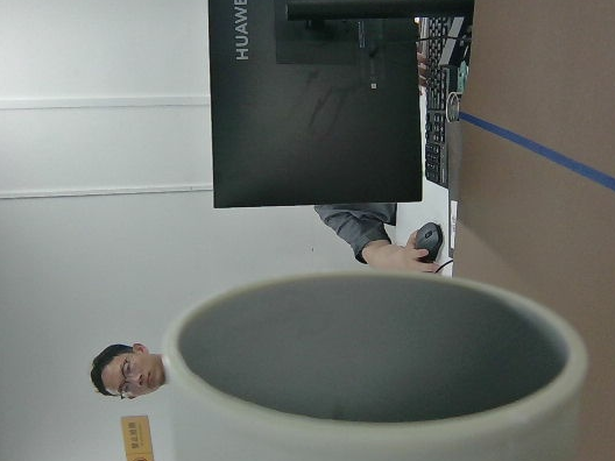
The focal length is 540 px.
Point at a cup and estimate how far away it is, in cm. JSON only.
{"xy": [363, 378], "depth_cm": 15.1}
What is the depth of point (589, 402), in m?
0.476
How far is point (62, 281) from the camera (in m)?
2.723
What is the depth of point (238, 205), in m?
0.779
